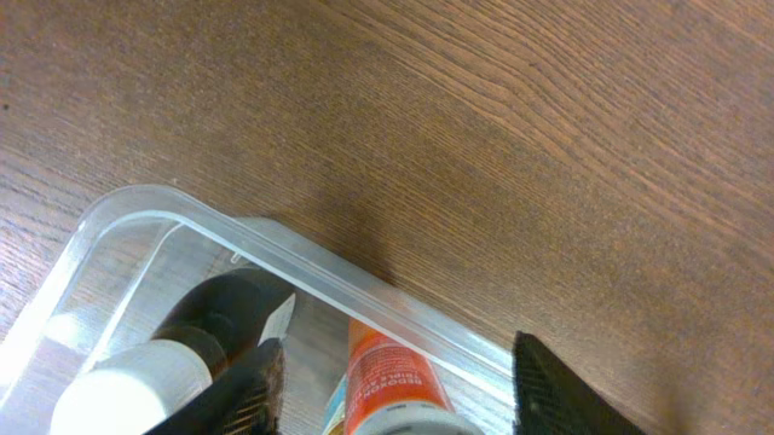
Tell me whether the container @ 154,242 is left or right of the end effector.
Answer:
It's left for the container @ 154,242.
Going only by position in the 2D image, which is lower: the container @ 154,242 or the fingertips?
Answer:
The fingertips are lower in the 2D image.
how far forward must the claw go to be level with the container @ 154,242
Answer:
Around 105 mm to go.
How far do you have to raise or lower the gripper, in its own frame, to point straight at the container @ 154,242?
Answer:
It's 25 mm down.
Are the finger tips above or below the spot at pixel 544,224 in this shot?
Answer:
In the shot, the finger tips are below the spot at pixel 544,224.
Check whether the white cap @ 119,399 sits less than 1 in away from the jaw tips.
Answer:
no
